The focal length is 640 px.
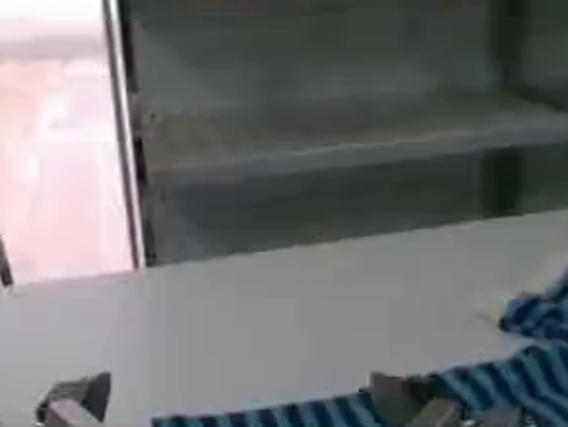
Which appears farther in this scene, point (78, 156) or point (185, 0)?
point (78, 156)

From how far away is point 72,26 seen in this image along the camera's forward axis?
1.491 meters

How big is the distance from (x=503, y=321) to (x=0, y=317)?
38.6 centimetres

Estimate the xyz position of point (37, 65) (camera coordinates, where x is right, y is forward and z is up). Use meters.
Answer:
(-0.602, 1.505, 0.362)

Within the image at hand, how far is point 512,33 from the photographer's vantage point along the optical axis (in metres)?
1.582

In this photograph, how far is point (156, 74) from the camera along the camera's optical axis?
1.405 metres

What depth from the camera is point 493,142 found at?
1282 millimetres

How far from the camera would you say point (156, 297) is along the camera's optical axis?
525 millimetres

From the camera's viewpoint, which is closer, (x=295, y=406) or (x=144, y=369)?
(x=295, y=406)

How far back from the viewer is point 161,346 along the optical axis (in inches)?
17.87

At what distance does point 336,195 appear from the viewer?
160.2 cm

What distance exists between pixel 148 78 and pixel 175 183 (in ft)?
1.298

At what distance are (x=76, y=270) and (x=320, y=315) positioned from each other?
1.326 metres

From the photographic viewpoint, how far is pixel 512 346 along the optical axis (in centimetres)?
45.3

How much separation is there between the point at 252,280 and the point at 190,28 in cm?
97.7

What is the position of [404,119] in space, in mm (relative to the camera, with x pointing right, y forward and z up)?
(242, 1367, 193)

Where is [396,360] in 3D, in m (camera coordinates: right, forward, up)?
(0.073, 0.438, -0.098)

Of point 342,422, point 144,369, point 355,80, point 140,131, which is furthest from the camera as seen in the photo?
point 355,80

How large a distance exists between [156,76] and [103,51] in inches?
8.27

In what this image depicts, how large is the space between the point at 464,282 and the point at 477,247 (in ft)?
0.239

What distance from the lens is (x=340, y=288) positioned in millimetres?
536

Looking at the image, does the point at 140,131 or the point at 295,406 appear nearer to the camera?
the point at 295,406

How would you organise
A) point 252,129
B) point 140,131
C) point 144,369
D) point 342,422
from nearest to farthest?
point 342,422 → point 144,369 → point 140,131 → point 252,129
